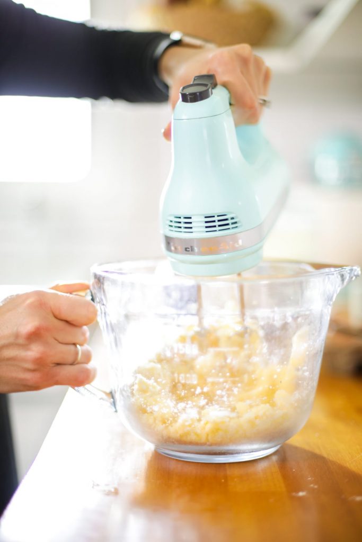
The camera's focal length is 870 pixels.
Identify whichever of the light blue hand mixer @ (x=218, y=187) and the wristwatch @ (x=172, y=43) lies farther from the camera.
The wristwatch
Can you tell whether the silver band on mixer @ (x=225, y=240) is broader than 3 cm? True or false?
False
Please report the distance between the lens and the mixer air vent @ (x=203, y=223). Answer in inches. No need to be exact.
25 in
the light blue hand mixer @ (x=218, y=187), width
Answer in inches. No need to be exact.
4 in
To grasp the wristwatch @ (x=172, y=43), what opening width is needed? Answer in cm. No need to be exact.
3 cm
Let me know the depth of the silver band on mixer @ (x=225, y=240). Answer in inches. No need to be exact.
26 in
